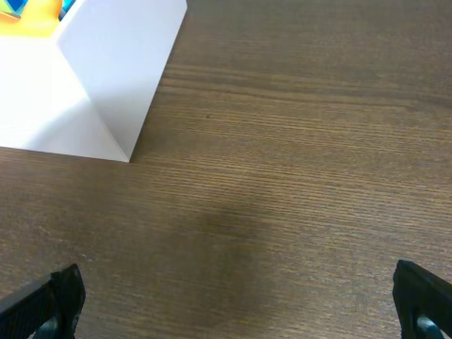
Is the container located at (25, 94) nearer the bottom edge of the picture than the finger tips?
No.
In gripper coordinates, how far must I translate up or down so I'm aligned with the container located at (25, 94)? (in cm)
You'd move 3.8cm up.
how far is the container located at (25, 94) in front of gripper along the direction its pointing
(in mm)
103mm.
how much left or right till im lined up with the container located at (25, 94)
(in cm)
About 11.7cm left.
